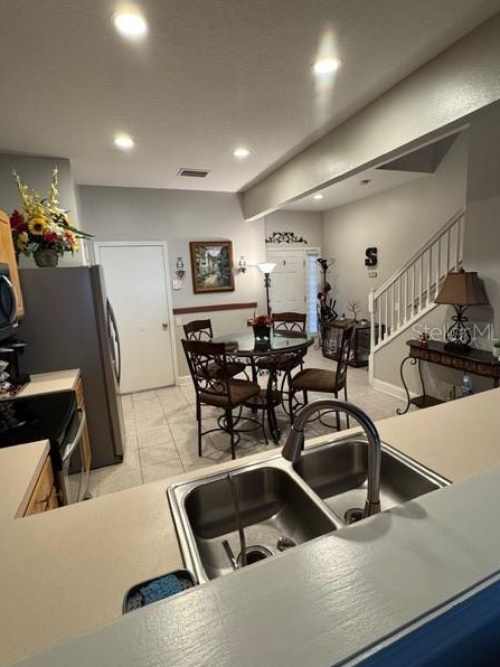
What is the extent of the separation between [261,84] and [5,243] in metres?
2.00

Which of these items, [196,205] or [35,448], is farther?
[196,205]

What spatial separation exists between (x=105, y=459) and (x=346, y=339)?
7.67 feet

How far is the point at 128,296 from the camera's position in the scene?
4597 millimetres

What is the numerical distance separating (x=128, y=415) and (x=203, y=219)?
2845 millimetres

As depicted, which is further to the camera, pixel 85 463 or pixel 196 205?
pixel 196 205

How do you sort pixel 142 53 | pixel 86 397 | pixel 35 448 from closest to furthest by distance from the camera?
pixel 35 448
pixel 142 53
pixel 86 397

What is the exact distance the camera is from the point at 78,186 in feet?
13.7

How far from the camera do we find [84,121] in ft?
8.46

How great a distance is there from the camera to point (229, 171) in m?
3.97

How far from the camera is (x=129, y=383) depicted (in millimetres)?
4735

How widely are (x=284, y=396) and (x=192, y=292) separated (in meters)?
2.01

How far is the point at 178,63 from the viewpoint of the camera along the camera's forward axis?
6.42 feet

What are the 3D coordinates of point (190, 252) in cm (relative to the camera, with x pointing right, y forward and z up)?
(-85, 484, 116)

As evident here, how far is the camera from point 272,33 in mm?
1758

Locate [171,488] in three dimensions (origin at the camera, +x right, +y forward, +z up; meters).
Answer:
(-0.25, 1.07, -0.49)

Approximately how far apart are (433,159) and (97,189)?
14.4ft

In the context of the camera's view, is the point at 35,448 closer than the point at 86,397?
Yes

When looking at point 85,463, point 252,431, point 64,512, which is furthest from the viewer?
point 252,431

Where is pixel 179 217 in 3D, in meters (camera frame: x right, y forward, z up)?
(-0.99, 4.73, 1.63)

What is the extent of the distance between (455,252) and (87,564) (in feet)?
13.7

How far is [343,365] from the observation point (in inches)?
131

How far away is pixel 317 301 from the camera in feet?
21.8
